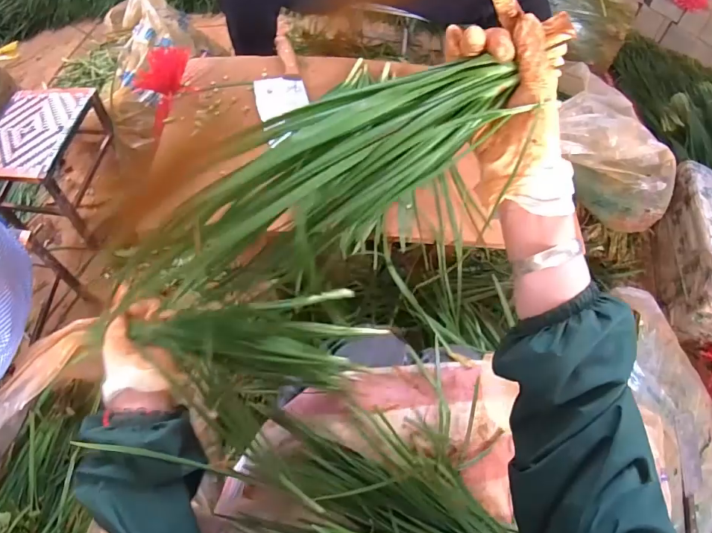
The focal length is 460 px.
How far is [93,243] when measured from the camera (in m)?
0.970

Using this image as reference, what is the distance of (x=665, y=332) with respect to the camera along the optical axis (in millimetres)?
822

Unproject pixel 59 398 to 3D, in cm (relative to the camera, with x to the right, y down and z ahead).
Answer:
(-57.2, 25.1, 72.5)

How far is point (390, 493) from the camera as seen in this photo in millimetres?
415

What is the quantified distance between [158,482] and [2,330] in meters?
0.426

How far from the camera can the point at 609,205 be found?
1.060 metres

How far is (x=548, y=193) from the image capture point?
0.298 metres

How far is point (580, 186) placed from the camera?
1054 millimetres

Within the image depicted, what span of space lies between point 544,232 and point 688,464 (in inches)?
30.70

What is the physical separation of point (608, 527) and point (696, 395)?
782 mm

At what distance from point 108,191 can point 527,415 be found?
108.4cm

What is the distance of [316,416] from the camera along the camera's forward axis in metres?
0.470

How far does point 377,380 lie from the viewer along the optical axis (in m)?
0.489

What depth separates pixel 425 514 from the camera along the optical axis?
40.8 cm

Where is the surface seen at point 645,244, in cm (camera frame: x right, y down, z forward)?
(87.7, -8.4, 117.9)

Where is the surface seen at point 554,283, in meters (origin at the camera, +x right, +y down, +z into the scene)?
(0.143, 0.010, 0.307)

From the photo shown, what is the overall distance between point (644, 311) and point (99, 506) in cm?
102.1

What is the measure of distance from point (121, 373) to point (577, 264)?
0.388 metres
